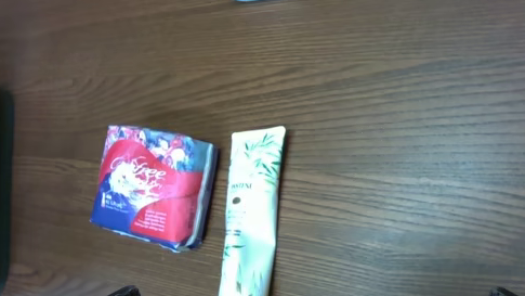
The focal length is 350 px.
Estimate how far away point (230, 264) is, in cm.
35.8
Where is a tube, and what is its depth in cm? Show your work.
Position in the image: (258, 144)
Edge pixels: (226, 227), (275, 231)
Apparent span = sqrt((275 - 226)^2 + (231 - 227)^2) = 49 px
Physical span: about 5.1 cm
Depth = focal length * physical span / apparent span = 350 * 5.1 / 49 = 36.4 cm
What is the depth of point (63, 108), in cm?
52.9
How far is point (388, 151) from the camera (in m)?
0.36
